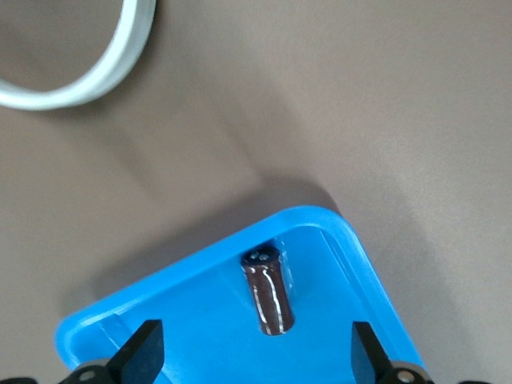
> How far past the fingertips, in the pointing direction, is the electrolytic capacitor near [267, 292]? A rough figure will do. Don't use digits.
Eight centimetres.
